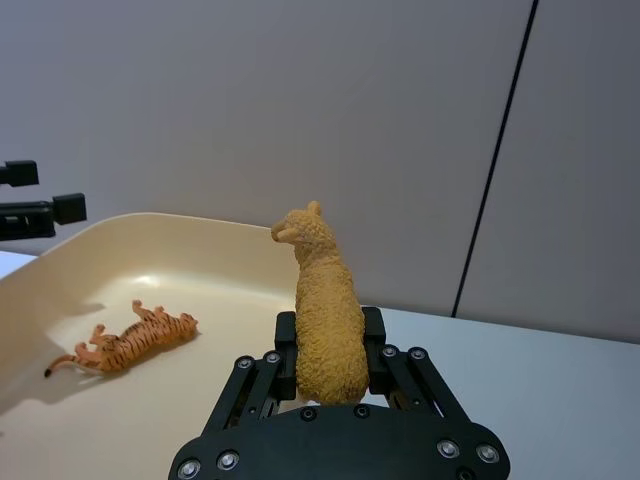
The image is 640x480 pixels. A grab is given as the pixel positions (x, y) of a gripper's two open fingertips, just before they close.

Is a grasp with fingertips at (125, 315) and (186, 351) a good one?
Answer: Yes

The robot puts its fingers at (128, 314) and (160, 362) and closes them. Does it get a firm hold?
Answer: Yes

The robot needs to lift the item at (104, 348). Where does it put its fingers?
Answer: [[110, 325], [141, 368]]

